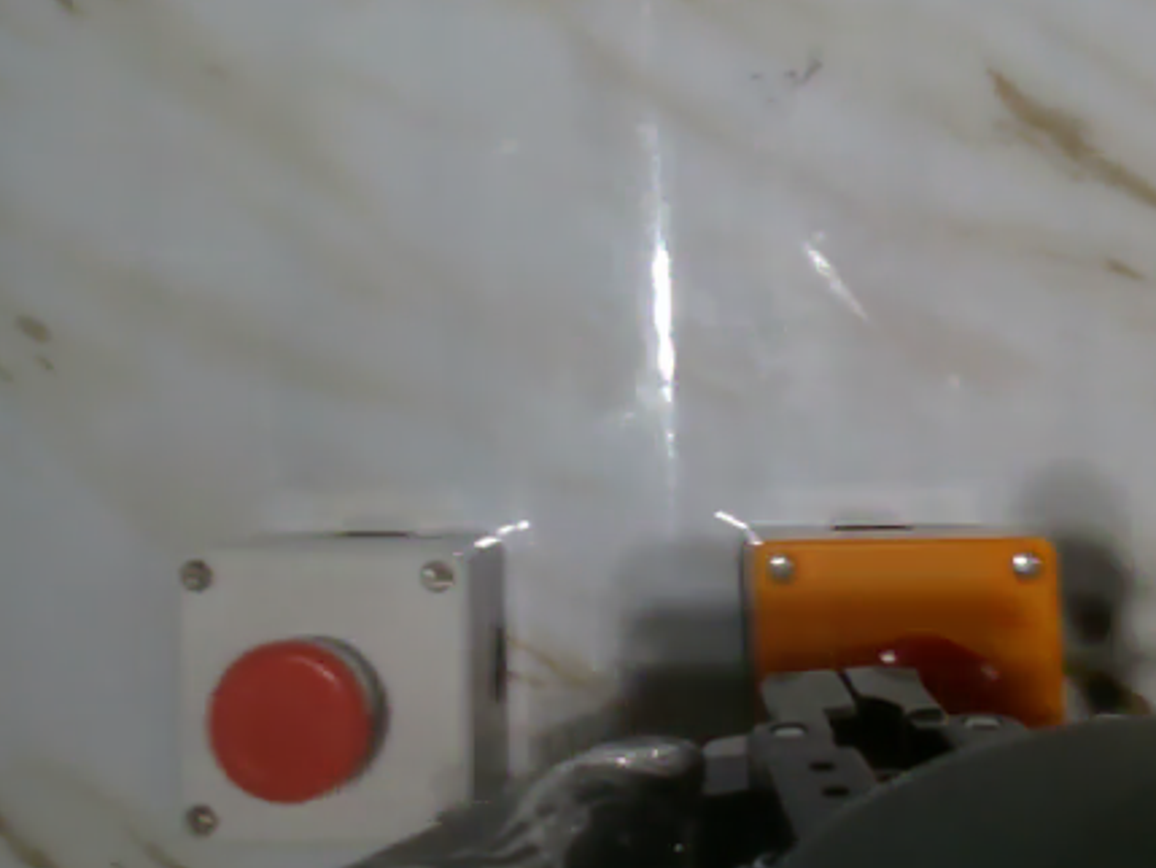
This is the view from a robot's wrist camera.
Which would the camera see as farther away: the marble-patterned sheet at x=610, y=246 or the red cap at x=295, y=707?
marble-patterned sheet
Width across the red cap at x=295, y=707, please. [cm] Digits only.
3.6
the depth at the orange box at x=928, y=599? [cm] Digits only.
29.3
